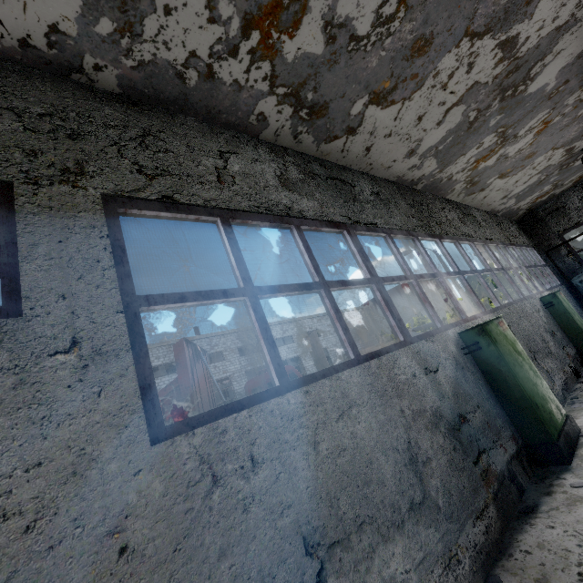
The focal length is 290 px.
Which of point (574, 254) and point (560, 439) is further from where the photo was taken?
point (574, 254)

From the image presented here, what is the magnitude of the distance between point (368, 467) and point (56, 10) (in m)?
5.79

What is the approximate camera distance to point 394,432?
3596mm

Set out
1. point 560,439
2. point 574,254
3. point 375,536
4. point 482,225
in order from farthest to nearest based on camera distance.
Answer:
point 574,254 → point 482,225 → point 560,439 → point 375,536

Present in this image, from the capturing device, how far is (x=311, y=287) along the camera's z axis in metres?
4.15

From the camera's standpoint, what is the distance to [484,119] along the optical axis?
289 inches

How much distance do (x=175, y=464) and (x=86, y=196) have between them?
262 cm

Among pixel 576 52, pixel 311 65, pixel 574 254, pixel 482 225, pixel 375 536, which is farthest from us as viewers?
pixel 574 254

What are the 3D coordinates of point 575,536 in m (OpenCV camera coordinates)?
(3.21, 2.78, 3.30)

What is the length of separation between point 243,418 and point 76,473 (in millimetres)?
1231

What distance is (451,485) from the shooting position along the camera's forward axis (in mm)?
3670

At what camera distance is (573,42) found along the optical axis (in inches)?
241

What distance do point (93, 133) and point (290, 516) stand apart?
4.41 metres

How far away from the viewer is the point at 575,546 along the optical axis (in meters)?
3.19

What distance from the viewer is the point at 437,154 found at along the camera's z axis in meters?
7.93

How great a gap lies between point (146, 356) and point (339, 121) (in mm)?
5443

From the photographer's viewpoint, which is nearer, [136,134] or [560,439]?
[136,134]

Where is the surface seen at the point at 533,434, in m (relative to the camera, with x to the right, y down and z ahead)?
(4.16, 2.45, 5.02)

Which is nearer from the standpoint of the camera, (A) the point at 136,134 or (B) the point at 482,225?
(A) the point at 136,134

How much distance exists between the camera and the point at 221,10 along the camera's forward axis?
3.50 meters

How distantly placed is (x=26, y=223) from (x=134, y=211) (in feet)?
3.09

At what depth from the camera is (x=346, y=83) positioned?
499 centimetres

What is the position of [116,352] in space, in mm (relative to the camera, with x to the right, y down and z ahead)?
(-1419, 490, 2359)
